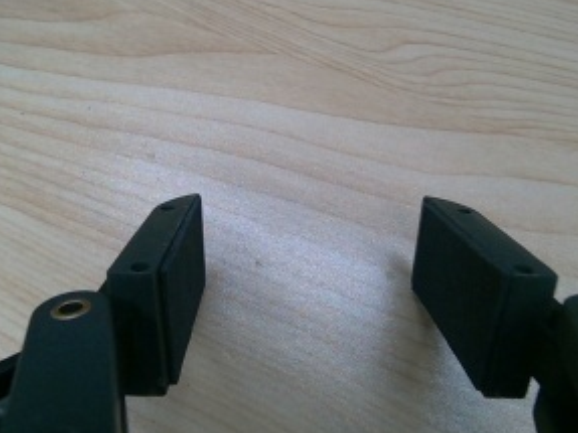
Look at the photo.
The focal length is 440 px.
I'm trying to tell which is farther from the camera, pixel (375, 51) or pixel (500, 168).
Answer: pixel (375, 51)
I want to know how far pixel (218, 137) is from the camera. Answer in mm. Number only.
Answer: 131
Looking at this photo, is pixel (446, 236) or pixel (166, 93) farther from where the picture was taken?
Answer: pixel (166, 93)
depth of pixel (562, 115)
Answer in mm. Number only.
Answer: 141
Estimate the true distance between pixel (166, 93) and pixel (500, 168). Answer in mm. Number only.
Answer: 105
